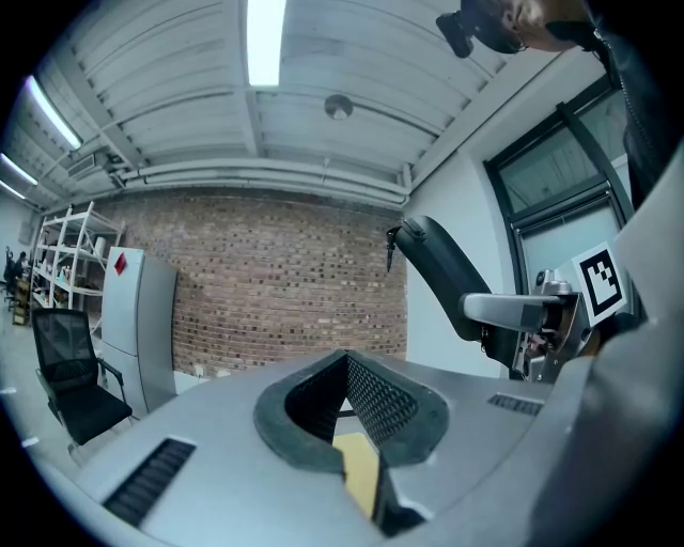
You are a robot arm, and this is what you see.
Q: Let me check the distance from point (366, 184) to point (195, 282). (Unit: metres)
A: About 2.093 m.
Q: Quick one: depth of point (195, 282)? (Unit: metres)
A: Depth: 1.319 m.
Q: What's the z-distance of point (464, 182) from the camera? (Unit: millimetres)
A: Approximately 1139 mm.
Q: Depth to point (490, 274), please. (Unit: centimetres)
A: Roughly 92.9 cm.
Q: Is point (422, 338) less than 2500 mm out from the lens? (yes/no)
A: yes
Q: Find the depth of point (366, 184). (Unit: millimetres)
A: 1624 mm from the camera.
